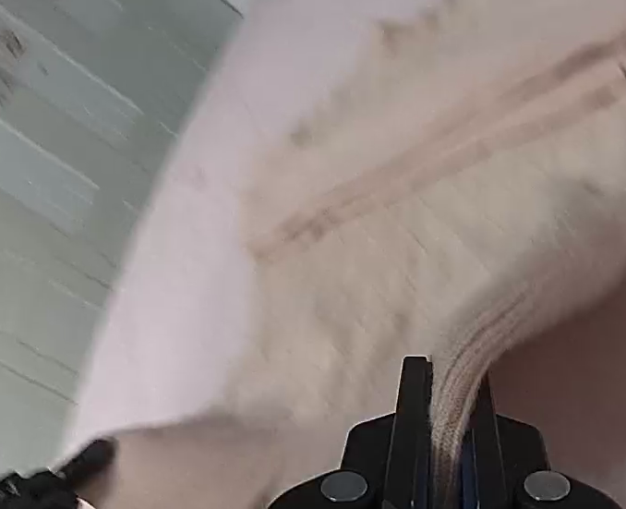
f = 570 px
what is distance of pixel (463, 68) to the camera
37.9cm.
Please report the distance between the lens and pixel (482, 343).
11.7cm.
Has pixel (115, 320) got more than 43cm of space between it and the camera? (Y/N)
Y.
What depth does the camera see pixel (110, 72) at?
200.7cm.
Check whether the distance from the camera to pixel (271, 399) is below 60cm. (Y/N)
Y.
